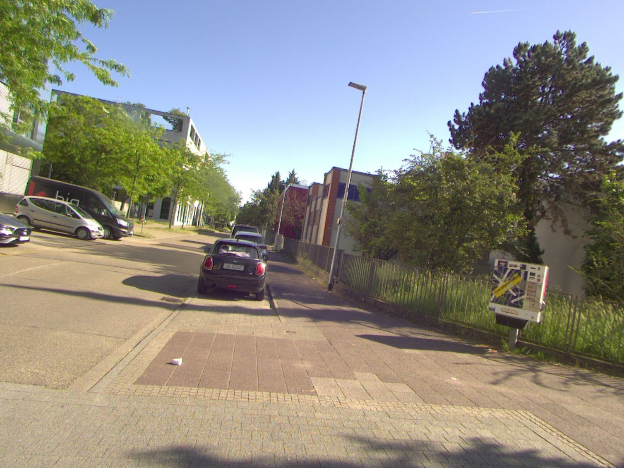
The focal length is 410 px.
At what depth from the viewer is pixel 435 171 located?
13.7 m

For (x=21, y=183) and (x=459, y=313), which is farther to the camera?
(x=21, y=183)

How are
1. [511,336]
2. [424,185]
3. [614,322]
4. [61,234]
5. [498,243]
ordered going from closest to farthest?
[614,322], [511,336], [498,243], [424,185], [61,234]

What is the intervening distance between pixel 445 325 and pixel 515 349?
152 centimetres

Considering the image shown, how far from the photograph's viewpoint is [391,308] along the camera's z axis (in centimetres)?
1042

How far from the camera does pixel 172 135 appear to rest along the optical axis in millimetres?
72415

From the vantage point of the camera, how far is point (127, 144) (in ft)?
102

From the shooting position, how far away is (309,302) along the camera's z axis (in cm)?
1098

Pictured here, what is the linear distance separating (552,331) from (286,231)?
5140 centimetres

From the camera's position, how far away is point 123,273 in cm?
1139

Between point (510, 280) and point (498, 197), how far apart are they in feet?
19.7

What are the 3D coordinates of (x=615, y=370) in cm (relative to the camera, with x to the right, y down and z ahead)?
(532, 231, 709)

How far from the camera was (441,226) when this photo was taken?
41.1ft

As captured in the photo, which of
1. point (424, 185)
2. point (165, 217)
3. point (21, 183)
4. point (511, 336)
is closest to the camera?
point (511, 336)

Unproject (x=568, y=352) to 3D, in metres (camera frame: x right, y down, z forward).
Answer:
(4.94, 2.19, 7.81)

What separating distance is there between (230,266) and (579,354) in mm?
7588

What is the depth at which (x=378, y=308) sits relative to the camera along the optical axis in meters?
10.8

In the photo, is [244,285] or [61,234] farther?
[61,234]

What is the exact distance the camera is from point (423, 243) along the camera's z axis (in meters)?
13.9

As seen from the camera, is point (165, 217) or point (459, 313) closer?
point (459, 313)

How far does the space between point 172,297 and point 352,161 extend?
7.78 m

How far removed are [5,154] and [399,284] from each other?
2350 centimetres

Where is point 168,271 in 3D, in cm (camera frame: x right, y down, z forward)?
(-484, 121, 1379)
